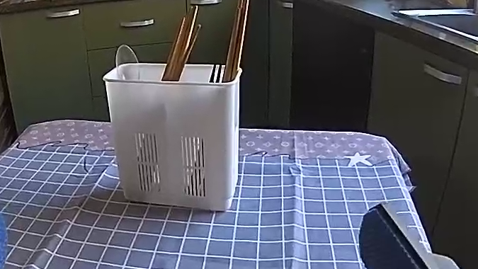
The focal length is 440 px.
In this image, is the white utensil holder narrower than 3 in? No
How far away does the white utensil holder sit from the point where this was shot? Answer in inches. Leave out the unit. 18.1
